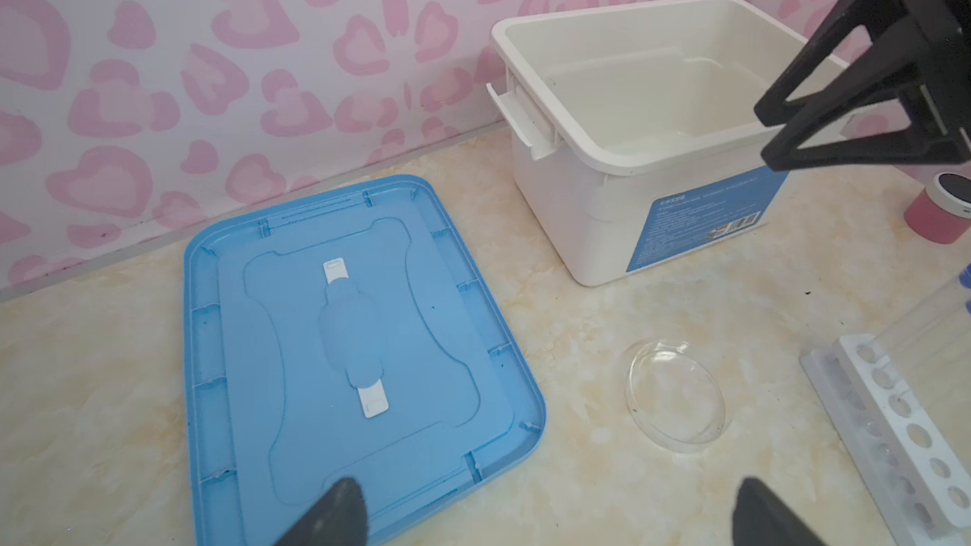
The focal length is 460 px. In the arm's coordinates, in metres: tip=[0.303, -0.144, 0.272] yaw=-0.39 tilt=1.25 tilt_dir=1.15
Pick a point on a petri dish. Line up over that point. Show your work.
Petri dish: at (673, 394)
Where the gripper would land: below the image
Gap right in the image: about 0.141 m
Gap up in the image: about 0.163 m
Image right, in the arm's axes = (cos(yaw), sin(yaw)) = (cos(-0.39), sin(-0.39)) = (0.925, -0.380)
Image up, in the arm's axes = (-sin(yaw), cos(yaw)) = (0.380, 0.925)
Move = gap right * image right + gap up * image up = 0.141 * (0.925, -0.380) + 0.163 * (0.380, 0.925) = (0.192, 0.097) m
Target = tip + move = (0.303, -0.144) + (0.192, 0.097) = (0.495, -0.047) m
Length of the move = sqrt(0.192^2 + 0.097^2) = 0.215 m
Lined up before the move (within 0.02 m)? 0.215 >= 0.02, so no
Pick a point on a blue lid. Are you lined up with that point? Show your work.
Blue lid: at (358, 368)
Where the gripper would land: below the image
Gap right in the image: about -0.131 m
Gap up in the image: about 0.173 m
Image right, in the arm's axes = (cos(yaw), sin(yaw)) = (cos(-0.39), sin(-0.39)) = (0.925, -0.380)
Image up, in the arm's axes = (-sin(yaw), cos(yaw)) = (0.380, 0.925)
Move = gap right * image right + gap up * image up = -0.131 * (0.925, -0.380) + 0.173 * (0.380, 0.925) = (-0.055, 0.210) m
Target = tip + move = (0.303, -0.144) + (-0.055, 0.210) = (0.248, 0.066) m
Length of the move = sqrt((-0.055)^2 + 0.210^2) = 0.217 m
Lined up (within 0.02 m)? 0.217 >= 0.02, so no
